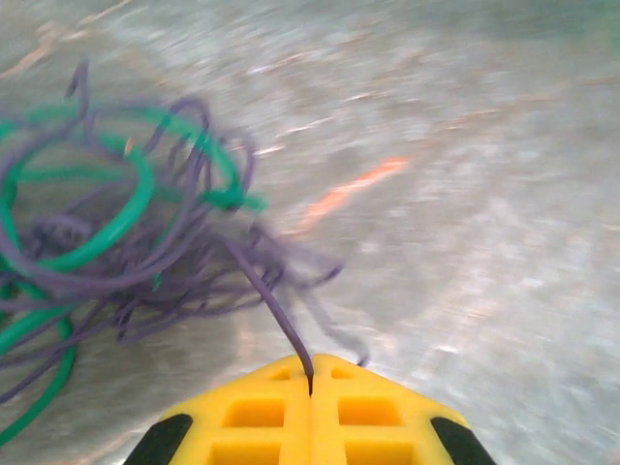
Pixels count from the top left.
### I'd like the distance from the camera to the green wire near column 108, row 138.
About 12.2 centimetres from the camera.

